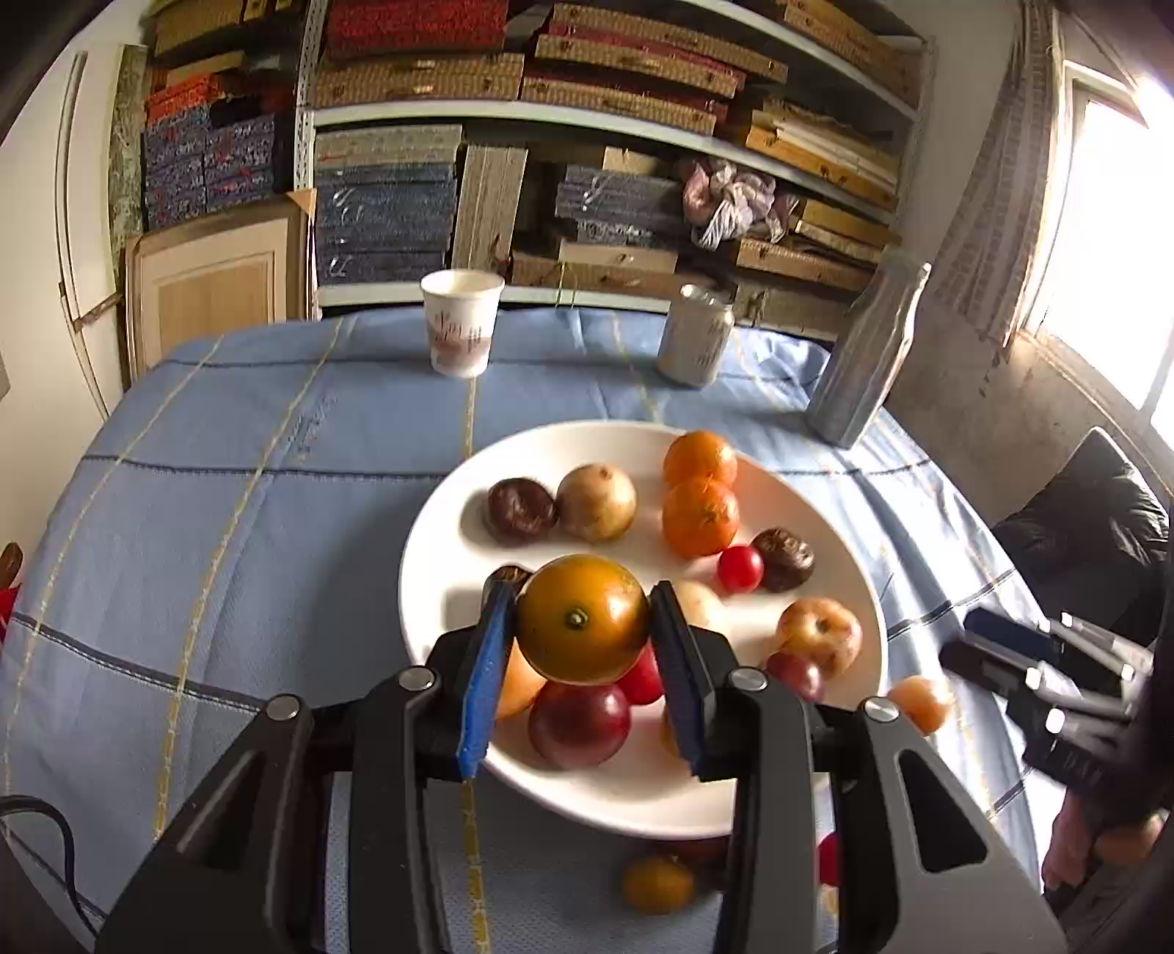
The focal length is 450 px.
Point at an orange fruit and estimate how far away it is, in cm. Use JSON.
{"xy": [698, 514], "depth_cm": 24.0}
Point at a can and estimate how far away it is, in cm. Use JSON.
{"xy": [698, 326], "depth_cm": 39.9}
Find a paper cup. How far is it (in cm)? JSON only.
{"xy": [462, 299], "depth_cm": 33.6}
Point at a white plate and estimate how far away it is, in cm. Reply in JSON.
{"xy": [646, 793], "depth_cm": 14.7}
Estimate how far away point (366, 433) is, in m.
0.315
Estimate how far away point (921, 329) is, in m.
1.194
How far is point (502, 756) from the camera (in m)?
0.138
